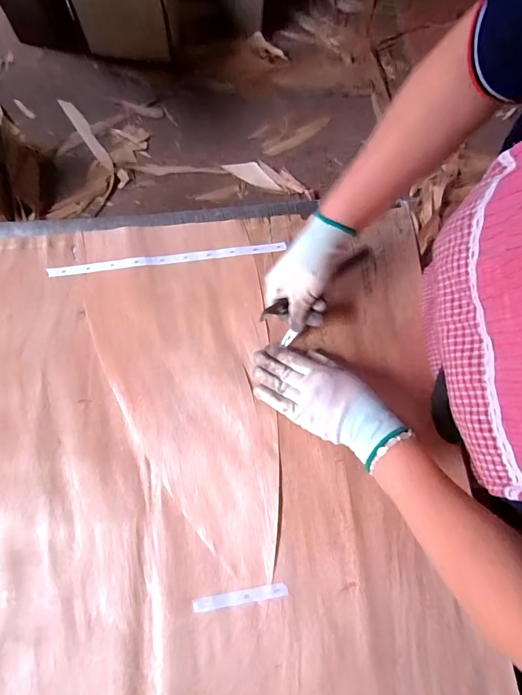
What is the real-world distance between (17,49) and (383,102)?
6.076 feet

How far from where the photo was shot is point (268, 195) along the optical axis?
157.3cm

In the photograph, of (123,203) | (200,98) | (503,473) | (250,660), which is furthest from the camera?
(200,98)

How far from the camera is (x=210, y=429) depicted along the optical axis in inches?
17.58

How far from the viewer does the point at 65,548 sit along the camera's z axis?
0.41 metres

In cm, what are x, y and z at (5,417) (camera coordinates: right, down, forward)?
(-31.1, 8.5, 44.8)

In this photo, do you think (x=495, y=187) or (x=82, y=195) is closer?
(x=495, y=187)

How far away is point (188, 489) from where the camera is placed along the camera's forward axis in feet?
1.41

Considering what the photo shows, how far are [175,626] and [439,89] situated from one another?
23.26 inches

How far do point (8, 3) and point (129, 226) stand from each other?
214.3 cm

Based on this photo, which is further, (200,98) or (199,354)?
(200,98)

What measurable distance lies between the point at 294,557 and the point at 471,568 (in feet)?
0.61

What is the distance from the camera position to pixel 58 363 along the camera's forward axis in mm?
470

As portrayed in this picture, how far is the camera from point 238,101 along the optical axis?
1.74 metres

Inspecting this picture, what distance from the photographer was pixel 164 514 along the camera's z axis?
16.61 inches

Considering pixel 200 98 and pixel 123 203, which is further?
pixel 200 98

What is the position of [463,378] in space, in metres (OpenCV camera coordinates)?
(0.154, 0.024, 0.280)

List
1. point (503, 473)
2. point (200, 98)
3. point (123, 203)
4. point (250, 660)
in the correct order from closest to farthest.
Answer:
1. point (503, 473)
2. point (250, 660)
3. point (123, 203)
4. point (200, 98)

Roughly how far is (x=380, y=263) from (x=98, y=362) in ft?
1.37

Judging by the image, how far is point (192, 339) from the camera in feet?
1.59

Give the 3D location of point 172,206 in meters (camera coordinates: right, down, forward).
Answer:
(-0.375, -0.596, 1.559)

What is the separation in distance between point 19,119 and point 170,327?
1773 mm

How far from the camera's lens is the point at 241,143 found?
160.3 cm
